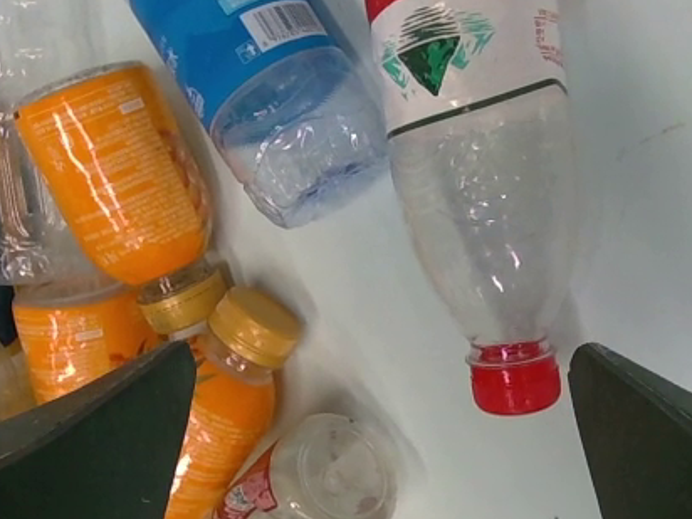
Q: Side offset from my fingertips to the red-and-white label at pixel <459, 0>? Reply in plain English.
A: 0.9 inches right to line up with the red-and-white label at pixel <459, 0>.
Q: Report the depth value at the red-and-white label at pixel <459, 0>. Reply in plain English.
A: About 7.5 inches.
